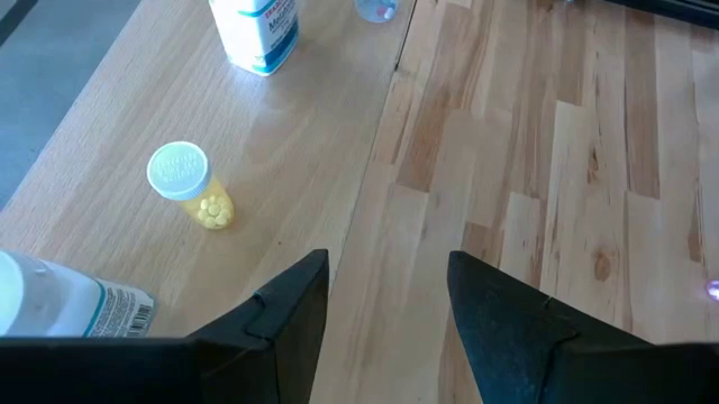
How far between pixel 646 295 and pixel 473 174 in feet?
0.71

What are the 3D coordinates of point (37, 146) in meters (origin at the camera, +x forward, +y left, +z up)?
(1.233, 1.112, 0.202)

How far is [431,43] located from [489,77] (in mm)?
86

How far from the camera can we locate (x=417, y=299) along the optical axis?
14.00 inches

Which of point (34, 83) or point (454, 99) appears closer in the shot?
point (454, 99)

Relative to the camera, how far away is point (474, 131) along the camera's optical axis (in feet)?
1.39

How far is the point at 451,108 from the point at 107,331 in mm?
391

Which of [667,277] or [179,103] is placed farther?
[667,277]

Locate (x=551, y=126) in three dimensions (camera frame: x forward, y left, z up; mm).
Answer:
(438, -228, 96)

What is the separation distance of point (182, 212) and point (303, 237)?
0.07 metres

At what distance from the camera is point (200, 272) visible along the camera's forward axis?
8.07 inches

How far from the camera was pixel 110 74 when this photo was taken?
0.24 metres

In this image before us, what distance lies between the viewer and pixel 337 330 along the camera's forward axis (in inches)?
13.38

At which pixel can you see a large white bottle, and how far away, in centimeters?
[260, 28], 21.4 centimeters

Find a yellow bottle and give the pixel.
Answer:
(185, 185)

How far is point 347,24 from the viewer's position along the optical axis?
27.3 cm

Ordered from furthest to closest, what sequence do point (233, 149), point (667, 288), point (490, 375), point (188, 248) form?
point (667, 288) → point (233, 149) → point (188, 248) → point (490, 375)

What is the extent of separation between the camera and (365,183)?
391 millimetres

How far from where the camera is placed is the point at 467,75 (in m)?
0.45
